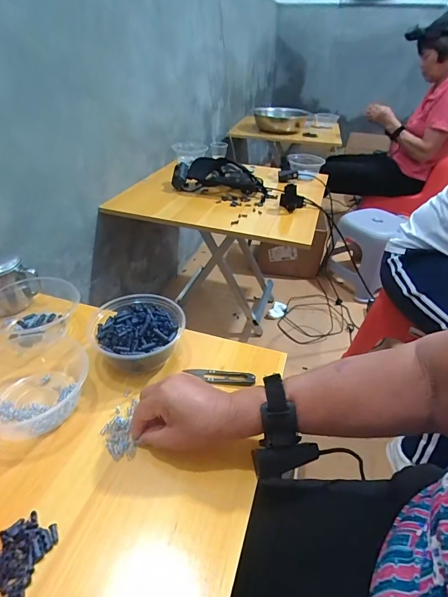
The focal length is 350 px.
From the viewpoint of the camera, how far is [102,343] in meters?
0.480

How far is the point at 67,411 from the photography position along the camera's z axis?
43.1cm

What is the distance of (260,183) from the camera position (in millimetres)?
1044

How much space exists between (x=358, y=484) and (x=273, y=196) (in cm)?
79.6

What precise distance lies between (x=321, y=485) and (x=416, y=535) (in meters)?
0.132

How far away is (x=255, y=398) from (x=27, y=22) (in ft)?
2.598

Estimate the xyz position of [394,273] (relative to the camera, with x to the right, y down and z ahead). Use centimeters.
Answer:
(41.8, -6.2, 85.6)

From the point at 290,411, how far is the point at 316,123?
159.4 cm

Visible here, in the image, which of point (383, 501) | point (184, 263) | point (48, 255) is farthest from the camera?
point (184, 263)

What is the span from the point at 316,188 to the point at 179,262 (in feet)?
2.179

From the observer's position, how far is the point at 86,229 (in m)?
0.906

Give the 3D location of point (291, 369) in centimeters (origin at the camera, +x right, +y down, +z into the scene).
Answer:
(22.3, 23.4, 114.5)

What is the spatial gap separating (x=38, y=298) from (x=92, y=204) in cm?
39.5

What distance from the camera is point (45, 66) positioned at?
0.714 meters

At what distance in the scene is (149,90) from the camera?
997 mm

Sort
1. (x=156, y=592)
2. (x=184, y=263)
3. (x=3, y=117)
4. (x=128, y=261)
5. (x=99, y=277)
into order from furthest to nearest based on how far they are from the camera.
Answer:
1. (x=184, y=263)
2. (x=128, y=261)
3. (x=99, y=277)
4. (x=3, y=117)
5. (x=156, y=592)

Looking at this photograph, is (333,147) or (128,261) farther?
(333,147)

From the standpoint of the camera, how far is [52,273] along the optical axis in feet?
2.649

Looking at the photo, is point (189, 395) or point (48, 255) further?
point (48, 255)

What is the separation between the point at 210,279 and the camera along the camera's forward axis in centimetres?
150.2

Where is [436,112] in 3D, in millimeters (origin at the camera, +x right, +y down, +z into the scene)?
(757, -661, 1242)

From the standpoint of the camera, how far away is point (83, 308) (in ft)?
1.962

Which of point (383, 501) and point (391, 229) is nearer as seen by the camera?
point (383, 501)
